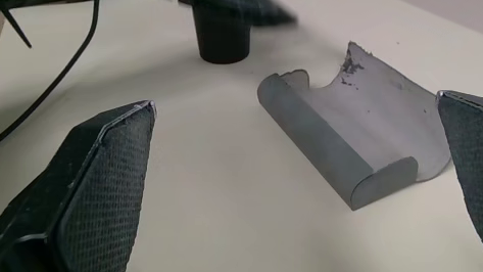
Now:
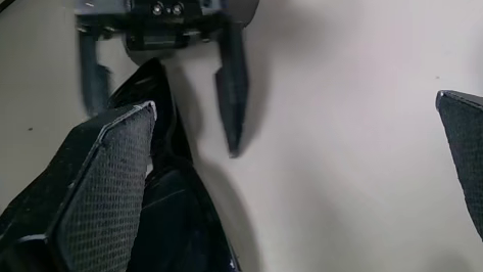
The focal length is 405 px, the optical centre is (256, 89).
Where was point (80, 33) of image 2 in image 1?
hidden
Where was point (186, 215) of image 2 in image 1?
out of view
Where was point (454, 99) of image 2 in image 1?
on the gripper
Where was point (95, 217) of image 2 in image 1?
on the gripper
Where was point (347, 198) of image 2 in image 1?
out of view
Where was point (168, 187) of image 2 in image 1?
out of view
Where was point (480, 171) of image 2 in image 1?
on the gripper
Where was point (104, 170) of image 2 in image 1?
on the gripper
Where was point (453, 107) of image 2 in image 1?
on the gripper
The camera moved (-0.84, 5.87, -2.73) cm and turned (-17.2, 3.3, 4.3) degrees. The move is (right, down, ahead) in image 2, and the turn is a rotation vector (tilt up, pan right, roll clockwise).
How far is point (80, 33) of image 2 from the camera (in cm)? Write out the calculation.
In image 1: hidden, so can't triangulate
Depth by eye: about 21.4 cm
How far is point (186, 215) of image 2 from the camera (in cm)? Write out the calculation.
In image 1: out of view, so can't triangulate
Depth by eye: about 19.9 cm
